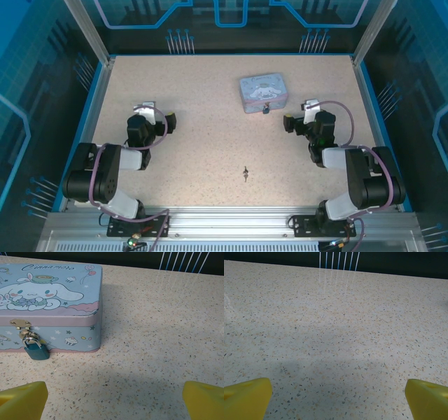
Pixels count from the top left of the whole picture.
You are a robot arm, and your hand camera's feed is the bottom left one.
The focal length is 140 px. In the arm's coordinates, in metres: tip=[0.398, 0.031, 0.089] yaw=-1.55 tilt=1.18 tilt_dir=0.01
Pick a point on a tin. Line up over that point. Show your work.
Tin: at (52, 294)
Where the gripper would land: (112, 415)
Offset right in the picture ~ -0.077 m
Offset up in the picture ~ 0.120 m
Picture right, in the arm's axes = (cos(yaw), sin(yaw)) = (cos(-1.55), sin(-1.55)) = (0.021, -1.000)
Picture up, in the arm's axes = (-sin(yaw), cos(yaw)) = (1.000, 0.021)
Move = offset right * picture right + offset up * picture up = -0.077 * (0.021, -1.000) + 0.120 * (1.000, 0.021) = (0.118, 0.080) m
New position = tip + move = (0.398, 0.031) + (0.118, 0.080) = (0.516, 0.111) m
Distance to move = sqrt(0.118**2 + 0.080**2) = 0.143 m
Lined up before the move (within 0.02 m)? 0.143 >= 0.02, so no
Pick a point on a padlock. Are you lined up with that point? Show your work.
Padlock: at (35, 352)
Where the gripper would land: (112, 415)
Offset right in the picture ~ -0.101 m
Offset up in the picture ~ 0.069 m
Picture right, in the arm's axes = (cos(yaw), sin(yaw)) = (cos(-1.55), sin(-1.55)) = (0.021, -1.000)
Picture up, in the arm's axes = (-sin(yaw), cos(yaw)) = (1.000, 0.021)
Move = offset right * picture right + offset up * picture up = -0.101 * (0.021, -1.000) + 0.069 * (1.000, 0.021) = (0.067, 0.102) m
New position = tip + move = (0.398, 0.031) + (0.067, 0.102) = (0.465, 0.133) m
Distance to move = sqrt(0.067**2 + 0.102**2) = 0.122 m
Lined up (within 0.02 m)? 0.122 >= 0.02, so no
